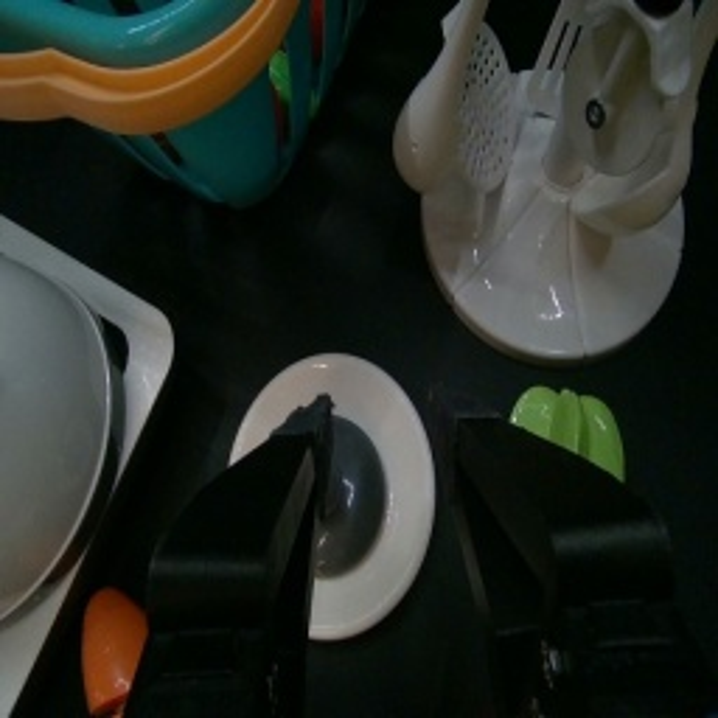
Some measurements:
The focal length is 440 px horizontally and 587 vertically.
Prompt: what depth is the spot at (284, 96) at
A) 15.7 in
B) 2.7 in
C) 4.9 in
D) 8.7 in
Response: D)

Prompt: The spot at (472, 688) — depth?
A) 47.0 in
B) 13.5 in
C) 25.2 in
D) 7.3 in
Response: D)

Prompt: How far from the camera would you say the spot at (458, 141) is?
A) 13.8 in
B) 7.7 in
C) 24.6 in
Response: B)

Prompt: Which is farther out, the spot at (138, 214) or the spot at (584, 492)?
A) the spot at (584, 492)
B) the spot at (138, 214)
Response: B)

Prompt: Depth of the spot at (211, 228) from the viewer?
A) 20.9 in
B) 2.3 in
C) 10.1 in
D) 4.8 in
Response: C)

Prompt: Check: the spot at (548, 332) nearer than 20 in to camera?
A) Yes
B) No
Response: A)

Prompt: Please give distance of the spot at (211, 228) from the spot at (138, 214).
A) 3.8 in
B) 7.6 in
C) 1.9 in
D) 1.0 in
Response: C)

